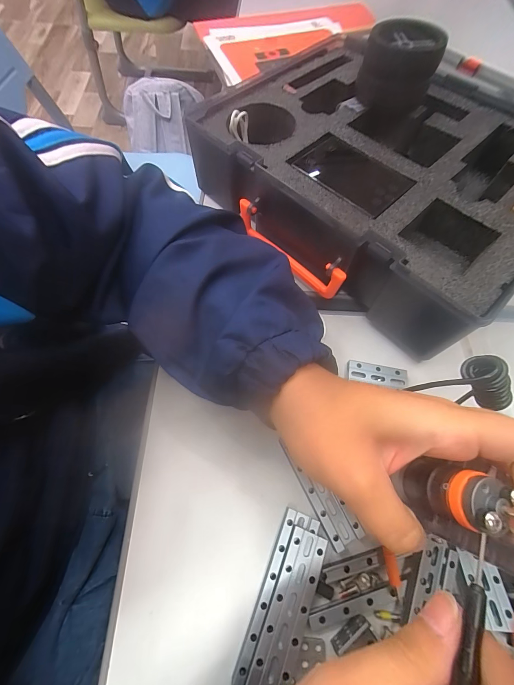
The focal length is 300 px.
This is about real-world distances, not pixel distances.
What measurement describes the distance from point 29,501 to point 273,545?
20.8 centimetres

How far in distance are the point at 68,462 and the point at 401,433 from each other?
32.9cm

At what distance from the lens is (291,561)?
0.191 meters

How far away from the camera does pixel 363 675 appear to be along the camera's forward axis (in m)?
0.106

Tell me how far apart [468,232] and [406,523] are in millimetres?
222

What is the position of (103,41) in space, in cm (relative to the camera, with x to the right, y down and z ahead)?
(-71.2, -139.9, 138.0)

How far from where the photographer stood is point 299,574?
0.617ft

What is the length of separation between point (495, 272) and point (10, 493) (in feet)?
1.274

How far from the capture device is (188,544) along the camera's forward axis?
20.1cm

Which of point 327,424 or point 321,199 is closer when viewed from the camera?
point 327,424

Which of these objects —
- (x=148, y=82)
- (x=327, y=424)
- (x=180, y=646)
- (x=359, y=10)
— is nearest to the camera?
(x=327, y=424)

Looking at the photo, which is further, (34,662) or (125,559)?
(34,662)

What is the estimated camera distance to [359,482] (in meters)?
0.130

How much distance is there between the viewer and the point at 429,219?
248 millimetres

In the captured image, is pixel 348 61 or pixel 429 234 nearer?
pixel 429 234

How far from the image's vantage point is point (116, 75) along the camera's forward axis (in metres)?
1.431

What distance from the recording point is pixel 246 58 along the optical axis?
459 millimetres

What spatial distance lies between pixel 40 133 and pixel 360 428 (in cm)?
25.7

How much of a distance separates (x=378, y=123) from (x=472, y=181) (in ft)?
0.378

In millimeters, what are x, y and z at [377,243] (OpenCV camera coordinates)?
(84, -69, 207)

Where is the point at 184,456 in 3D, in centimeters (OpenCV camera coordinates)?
(-5.4, 8.5, 22.2)

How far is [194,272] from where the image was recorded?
0.197 meters

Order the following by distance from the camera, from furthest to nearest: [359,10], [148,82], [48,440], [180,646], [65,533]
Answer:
[148,82] > [359,10] > [65,533] > [48,440] > [180,646]
